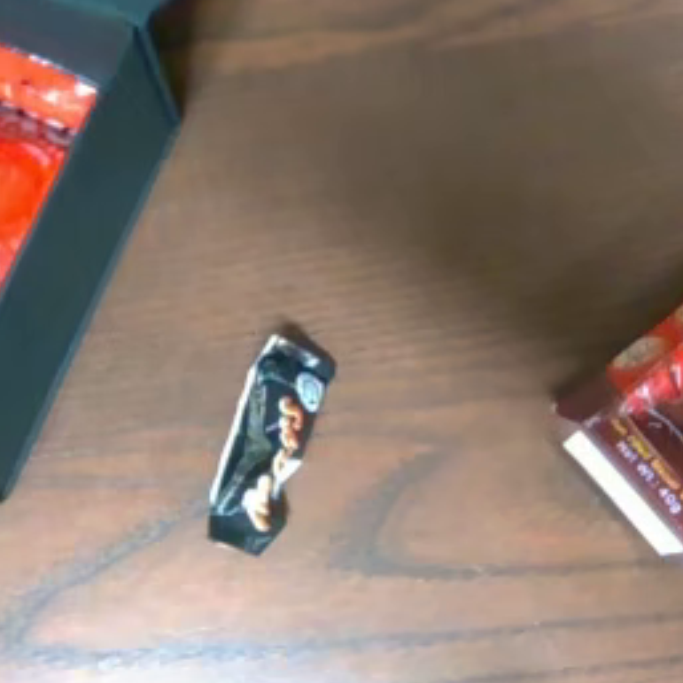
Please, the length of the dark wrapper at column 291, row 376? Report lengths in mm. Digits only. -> 82
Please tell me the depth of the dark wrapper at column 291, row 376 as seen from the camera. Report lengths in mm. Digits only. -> 340
